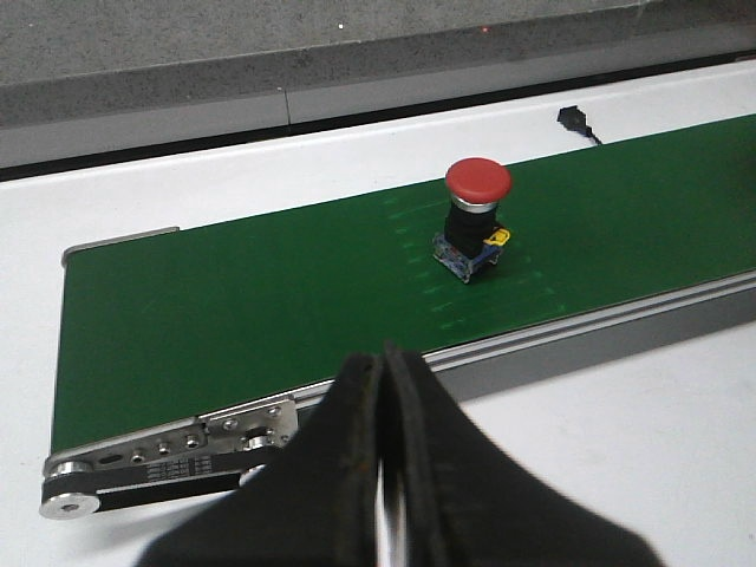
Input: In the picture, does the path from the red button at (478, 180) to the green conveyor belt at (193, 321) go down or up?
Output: down
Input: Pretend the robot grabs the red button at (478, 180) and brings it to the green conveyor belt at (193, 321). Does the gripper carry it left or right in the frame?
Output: left
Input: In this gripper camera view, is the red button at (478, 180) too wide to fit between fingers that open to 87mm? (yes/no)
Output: no
